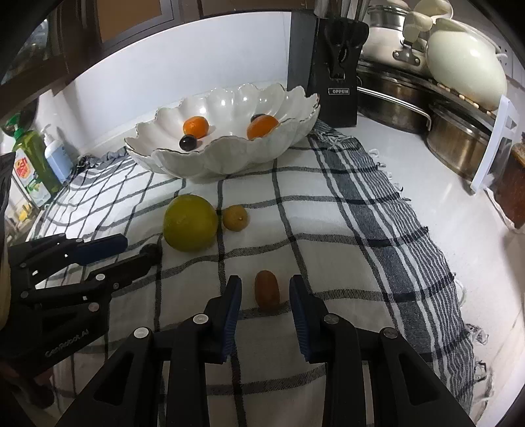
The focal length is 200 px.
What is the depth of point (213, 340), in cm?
6.7
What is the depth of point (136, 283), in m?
0.152
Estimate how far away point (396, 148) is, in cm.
26.4
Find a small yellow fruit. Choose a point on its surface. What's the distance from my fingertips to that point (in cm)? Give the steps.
Where the fingertips would meet: pixel (267, 281), depth ≈ 12.9 cm
Small yellow fruit: pixel (235, 217), depth ≈ 17.2 cm
Ahead = object depth - fingertip depth = 17.2 - 12.9 = 4.3 cm
Right of the fingertips ≈ -2.7 cm
Down from the fingertips ≈ -4.3 cm
Distance = sqrt(ahead^2 + right^2 + down^2) = sqrt(4.3^2 + (-2.7)^2 + (-4.3)^2) = 6.7 cm
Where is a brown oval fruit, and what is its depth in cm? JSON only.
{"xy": [267, 290], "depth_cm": 13.1}
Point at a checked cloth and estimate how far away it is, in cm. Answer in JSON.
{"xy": [328, 230], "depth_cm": 17.0}
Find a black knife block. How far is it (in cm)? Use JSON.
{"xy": [338, 82], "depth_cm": 25.5}
